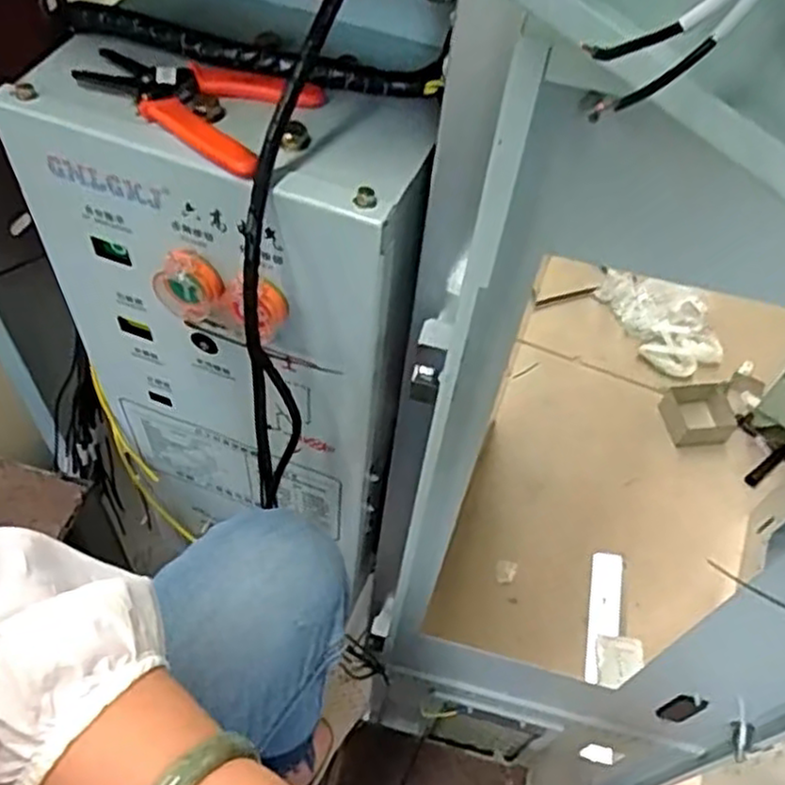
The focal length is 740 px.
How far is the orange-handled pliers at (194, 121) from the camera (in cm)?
46.0
